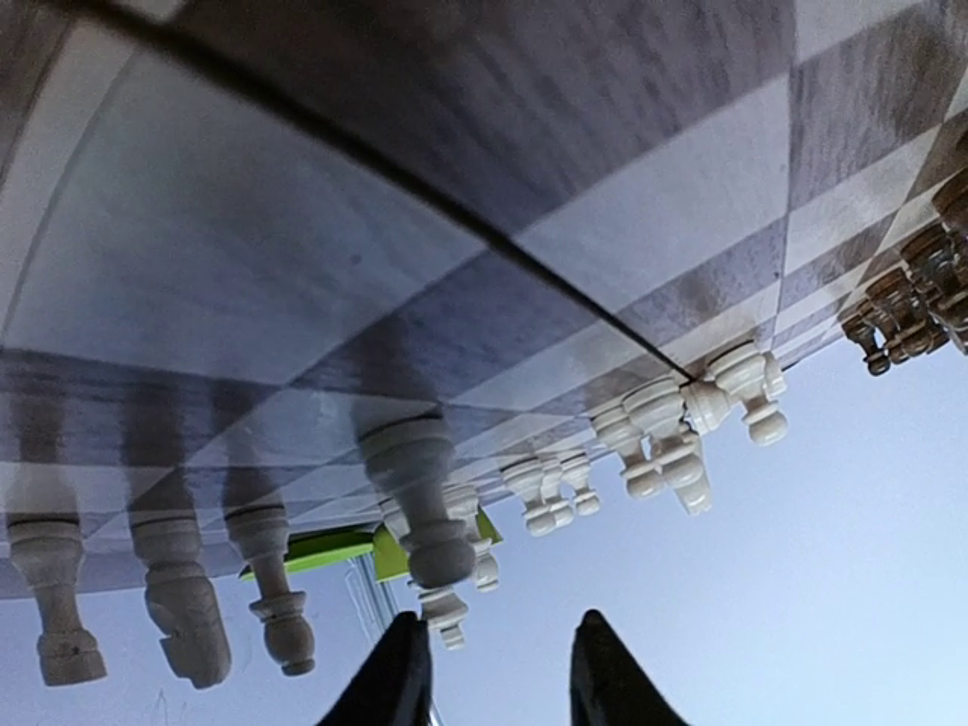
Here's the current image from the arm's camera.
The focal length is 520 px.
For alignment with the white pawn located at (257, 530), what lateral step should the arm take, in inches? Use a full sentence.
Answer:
The arm's lateral step to align the jaws with the white pawn located at (257, 530) is 2.2 in to the left.
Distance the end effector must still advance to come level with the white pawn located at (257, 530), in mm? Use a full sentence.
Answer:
In the gripper's forward direction, the gap from the tips to the white pawn located at (257, 530) measures 20 mm.
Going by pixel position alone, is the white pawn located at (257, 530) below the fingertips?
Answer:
No.
